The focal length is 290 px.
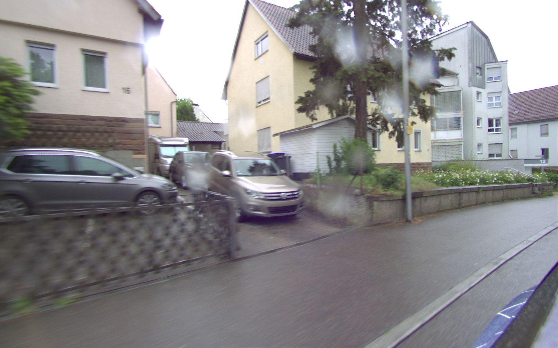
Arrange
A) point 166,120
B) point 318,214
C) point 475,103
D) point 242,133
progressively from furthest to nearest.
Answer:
1. point 475,103
2. point 166,120
3. point 242,133
4. point 318,214

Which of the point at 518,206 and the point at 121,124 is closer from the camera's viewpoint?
the point at 121,124

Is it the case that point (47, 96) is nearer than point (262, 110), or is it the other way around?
point (47, 96)

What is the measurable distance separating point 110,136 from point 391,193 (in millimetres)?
8893

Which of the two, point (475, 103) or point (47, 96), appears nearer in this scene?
point (47, 96)

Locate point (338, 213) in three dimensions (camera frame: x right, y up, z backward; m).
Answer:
(1.68, -1.12, -7.73)

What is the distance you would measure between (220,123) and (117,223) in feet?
77.3

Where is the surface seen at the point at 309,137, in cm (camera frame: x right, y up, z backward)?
(123, 117, -1046)

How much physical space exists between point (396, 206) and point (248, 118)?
13097 millimetres

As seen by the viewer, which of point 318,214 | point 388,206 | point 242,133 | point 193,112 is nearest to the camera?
point 388,206

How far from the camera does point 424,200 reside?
8745 millimetres

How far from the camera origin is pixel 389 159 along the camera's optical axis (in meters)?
18.7

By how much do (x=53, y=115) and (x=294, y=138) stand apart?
836 cm

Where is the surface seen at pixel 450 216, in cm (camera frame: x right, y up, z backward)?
(540, -135, -889)

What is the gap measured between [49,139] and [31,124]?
56cm

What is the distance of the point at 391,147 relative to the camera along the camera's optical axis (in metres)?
18.7

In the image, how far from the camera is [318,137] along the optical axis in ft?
33.4

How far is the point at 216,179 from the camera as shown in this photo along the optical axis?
8.63 meters

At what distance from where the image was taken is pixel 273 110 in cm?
1634

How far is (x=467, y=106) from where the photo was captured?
30586 millimetres

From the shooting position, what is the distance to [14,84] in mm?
7587

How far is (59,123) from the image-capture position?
9761 millimetres

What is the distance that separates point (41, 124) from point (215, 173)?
609 centimetres
